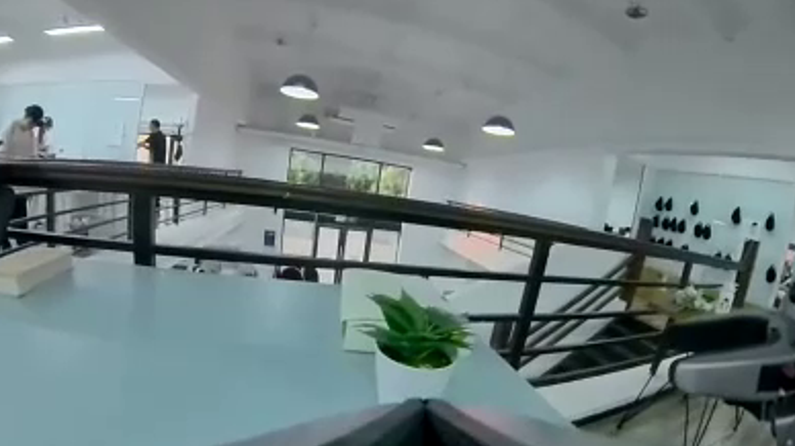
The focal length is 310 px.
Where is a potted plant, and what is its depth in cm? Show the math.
Pixel: (423, 342)
Opposite edges: (376, 350), (470, 337)
Size in the image = √((470 − 376)² + (350 − 337)²) = 95 px
True size ≈ 12.2 cm
Depth = focal length × true size ÷ size in the image = 310 × 12.2 ÷ 95 = 39.8 cm
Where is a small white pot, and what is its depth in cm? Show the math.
Pixel: (400, 381)
Opposite edges: (376, 375), (450, 378)
Size in the image = √((450 − 376)² + (378 − 375)²) = 74 px
True size ≈ 9.4 cm
Depth = focal length × true size ÷ size in the image = 310 × 9.4 ÷ 74 = 39.4 cm
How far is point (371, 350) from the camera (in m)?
0.523
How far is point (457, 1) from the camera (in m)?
3.235
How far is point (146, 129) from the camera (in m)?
4.044
